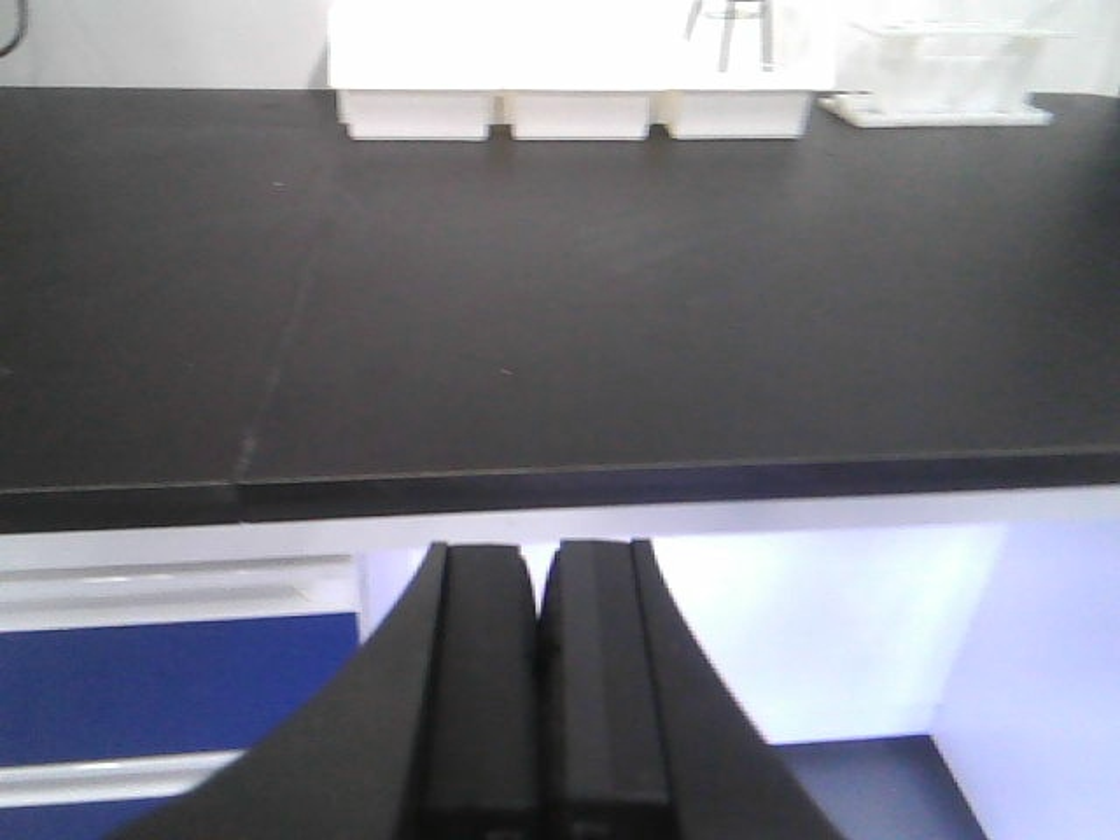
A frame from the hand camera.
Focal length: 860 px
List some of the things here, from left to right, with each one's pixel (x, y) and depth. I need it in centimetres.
blue drawer: [93, 693], 47.2 cm
white plastic bin: [366, 114], 81.9 cm
white plastic bin: [531, 114], 83.4 cm
white plastic bin: [686, 114], 84.7 cm

